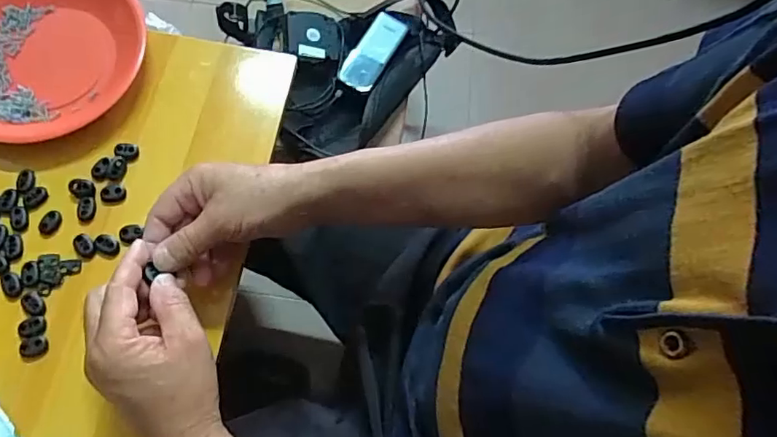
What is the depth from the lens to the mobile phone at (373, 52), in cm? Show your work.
Opposite edges: (395, 16), (349, 87)
Physical size parallel to the image plane: about 12.2 cm
Size in the image = sqrt((395 - 349)^2 + (87 - 16)^2) = 85 px
Focal length: about 560 px
Depth = focal length * physical size / size in the image = 560 * 12.2 / 85 = 80.4 cm
